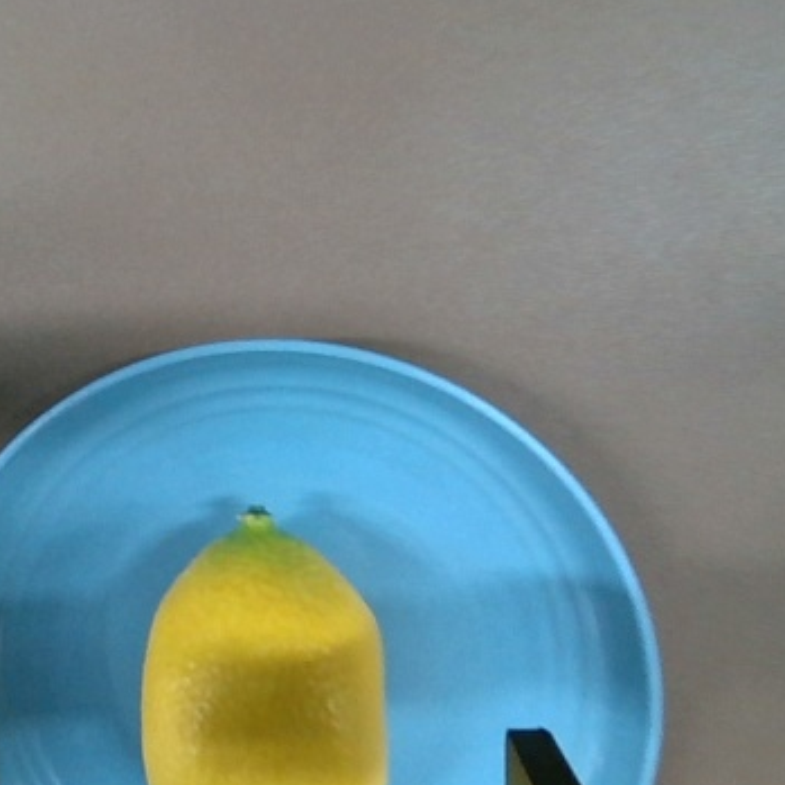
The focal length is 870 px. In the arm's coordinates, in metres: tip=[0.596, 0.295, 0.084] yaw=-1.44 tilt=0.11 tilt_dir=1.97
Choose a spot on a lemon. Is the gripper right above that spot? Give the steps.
Lemon: pixel (262, 696)
Where the gripper would land: (267, 693)
Gap right in the image ~ -0.001 m
Gap up in the image ~ -0.001 m
Image right, in the arm's axes = (cos(yaw), sin(yaw)) = (cos(-1.44), sin(-1.44)) = (0.130, -0.991)
Image up, in the arm's axes = (-sin(yaw), cos(yaw)) = (0.991, 0.130)
Move = gap right * image right + gap up * image up = -0.001 * (0.130, -0.991) + (-0.001) * (0.991, 0.130) = (-0.001, 0.001) m
Target = tip + move = (0.596, 0.295) + (-0.001, 0.001) = (0.595, 0.296) m
Distance to move = sqrt((-0.001)**2 + 0.001**2) = 0.001 m
Lined up (within 0.02 m)? 0.001 < 0.02, so yes
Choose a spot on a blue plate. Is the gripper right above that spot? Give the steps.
Blue plate: pixel (529, 558)
Where the gripper would land: (267, 693)
Gap right in the image ~ 0.061 m
Gap up in the image ~ 0.015 m
Image right, in the arm's axes = (cos(yaw), sin(yaw)) = (cos(-1.44), sin(-1.44)) = (0.130, -0.991)
Image up, in the arm's axes = (-sin(yaw), cos(yaw)) = (0.991, 0.130)
Move = gap right * image right + gap up * image up = 0.061 * (0.130, -0.991) + 0.015 * (0.991, 0.130) = (0.023, -0.059) m
Target = tip + move = (0.596, 0.295) + (0.023, -0.059) = (0.619, 0.236) m
Distance to move = sqrt(0.023**2 + (-0.059)**2) = 0.063 m
Lined up (within 0.02 m)? 0.063 >= 0.02, so no
